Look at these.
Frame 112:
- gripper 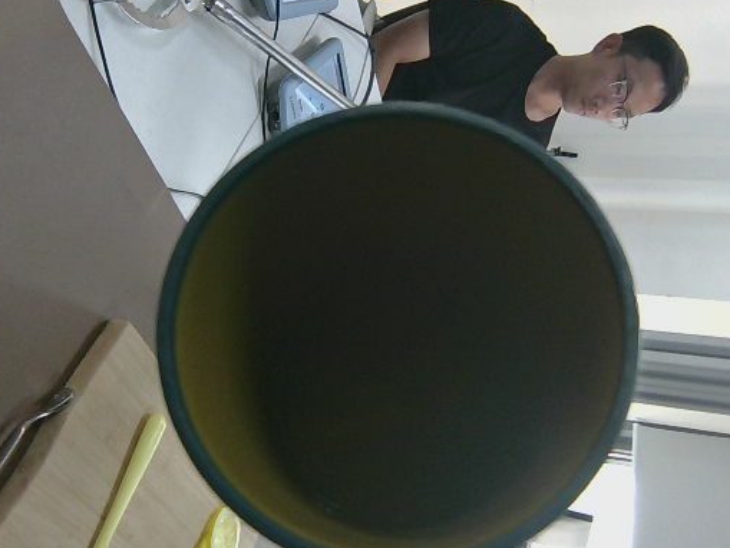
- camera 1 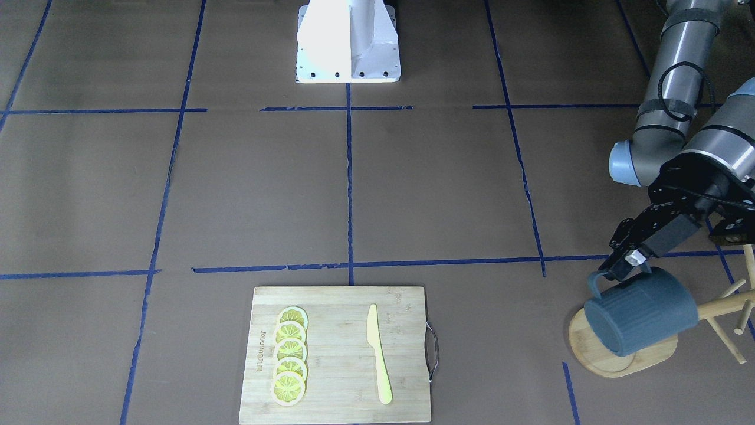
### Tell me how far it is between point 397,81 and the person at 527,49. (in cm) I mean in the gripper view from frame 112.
31.1 centimeters.

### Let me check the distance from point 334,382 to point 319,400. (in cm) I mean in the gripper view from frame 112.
0.6 centimeters.

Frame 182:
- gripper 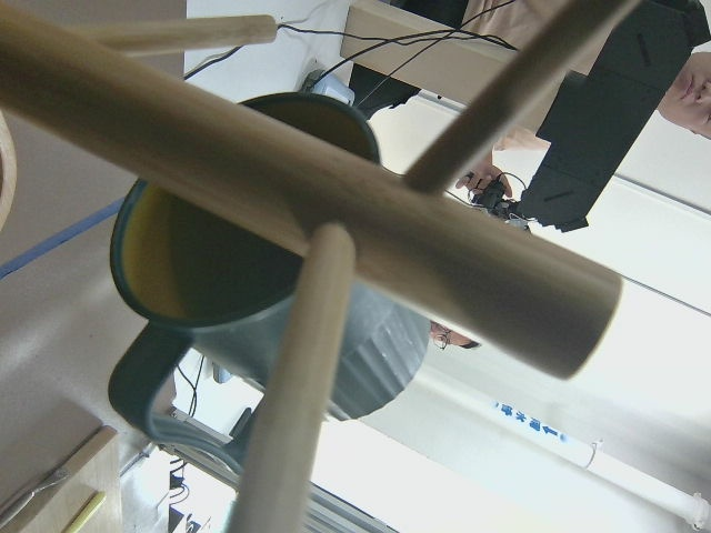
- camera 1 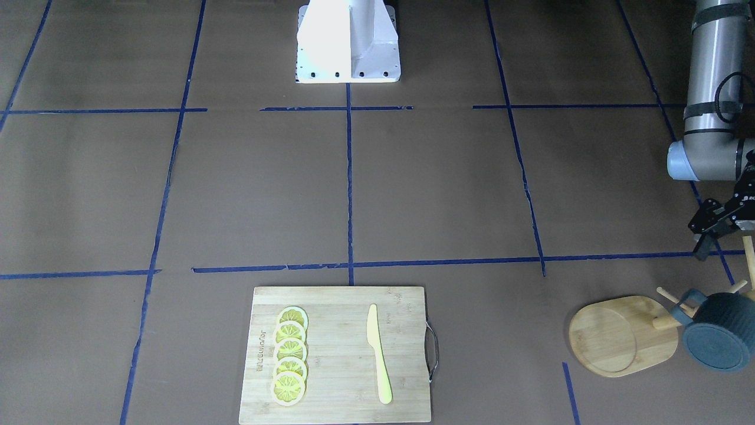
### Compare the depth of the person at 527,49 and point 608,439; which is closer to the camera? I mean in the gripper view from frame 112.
Point 608,439.

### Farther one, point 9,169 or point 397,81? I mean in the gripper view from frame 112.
Point 397,81.

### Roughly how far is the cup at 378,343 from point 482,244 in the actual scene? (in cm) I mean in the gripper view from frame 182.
5.9 centimeters.

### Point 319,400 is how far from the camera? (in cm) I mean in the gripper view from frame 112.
16.1 centimeters.

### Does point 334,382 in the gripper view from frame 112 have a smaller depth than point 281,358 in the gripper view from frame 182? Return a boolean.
False

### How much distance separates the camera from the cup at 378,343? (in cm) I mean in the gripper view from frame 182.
14.7 centimeters.

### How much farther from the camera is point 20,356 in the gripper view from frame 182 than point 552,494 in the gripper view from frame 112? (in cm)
28.2 centimeters.

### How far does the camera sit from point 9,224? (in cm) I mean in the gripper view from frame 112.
39.4 centimeters.

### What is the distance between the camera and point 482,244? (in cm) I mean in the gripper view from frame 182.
9.7 centimeters.

